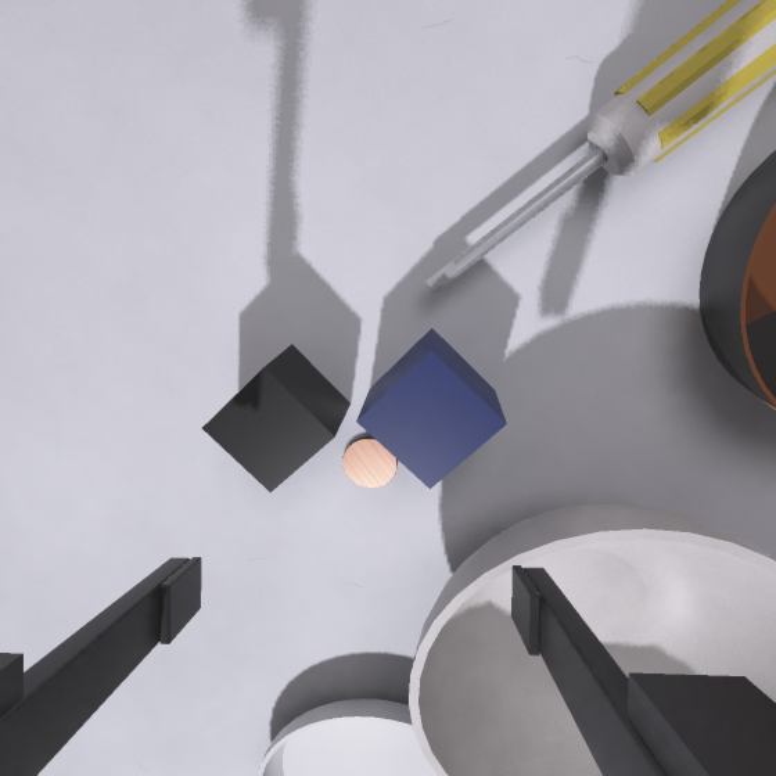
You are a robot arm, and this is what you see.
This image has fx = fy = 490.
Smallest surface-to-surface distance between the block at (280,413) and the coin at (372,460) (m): 0.011
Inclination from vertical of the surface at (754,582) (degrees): 30
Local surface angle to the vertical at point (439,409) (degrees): 90
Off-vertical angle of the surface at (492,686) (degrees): 42
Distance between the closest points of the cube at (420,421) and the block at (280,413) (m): 0.009
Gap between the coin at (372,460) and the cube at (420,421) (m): 0.010
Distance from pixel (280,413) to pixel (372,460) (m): 0.046
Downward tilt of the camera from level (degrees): 71
